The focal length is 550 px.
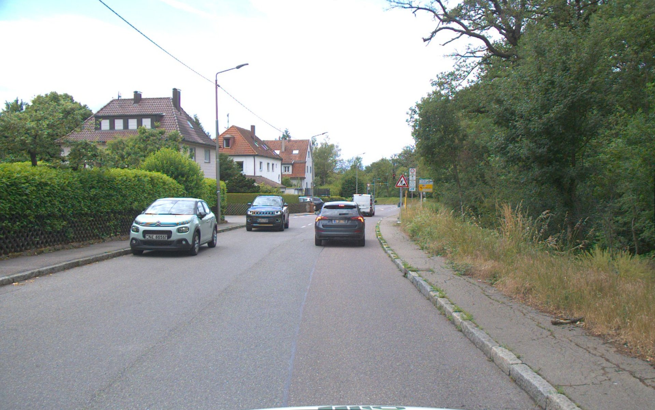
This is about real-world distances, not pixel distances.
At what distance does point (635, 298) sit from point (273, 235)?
18.7 meters

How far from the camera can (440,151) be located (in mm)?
40527

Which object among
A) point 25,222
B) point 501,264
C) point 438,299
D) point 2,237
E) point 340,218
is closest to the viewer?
point 438,299

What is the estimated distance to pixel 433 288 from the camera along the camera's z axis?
30.2 feet

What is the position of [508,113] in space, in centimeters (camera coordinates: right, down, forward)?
(517, -247, 1623)

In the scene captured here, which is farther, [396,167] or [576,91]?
[396,167]

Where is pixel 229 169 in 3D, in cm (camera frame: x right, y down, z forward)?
(-1280, -377, 6820)

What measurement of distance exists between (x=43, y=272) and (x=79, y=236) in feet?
17.6

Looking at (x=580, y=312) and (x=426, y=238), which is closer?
(x=580, y=312)

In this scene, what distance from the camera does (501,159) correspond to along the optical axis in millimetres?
16406

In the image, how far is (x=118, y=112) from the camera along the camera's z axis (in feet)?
180

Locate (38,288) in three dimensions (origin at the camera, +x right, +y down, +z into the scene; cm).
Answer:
(-498, 139, 931)

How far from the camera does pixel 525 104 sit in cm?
1655

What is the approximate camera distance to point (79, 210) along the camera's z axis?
15.4 m

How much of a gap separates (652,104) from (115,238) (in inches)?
691

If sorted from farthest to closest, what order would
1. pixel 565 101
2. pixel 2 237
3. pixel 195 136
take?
pixel 195 136 → pixel 565 101 → pixel 2 237

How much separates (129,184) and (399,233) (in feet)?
39.4

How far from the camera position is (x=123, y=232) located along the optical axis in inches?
741

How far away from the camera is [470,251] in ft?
41.2

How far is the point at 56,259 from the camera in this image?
12.4 metres

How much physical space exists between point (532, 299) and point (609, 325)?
82.8 inches

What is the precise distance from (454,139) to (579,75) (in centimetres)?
2171

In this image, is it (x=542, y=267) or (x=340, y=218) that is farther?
(x=340, y=218)
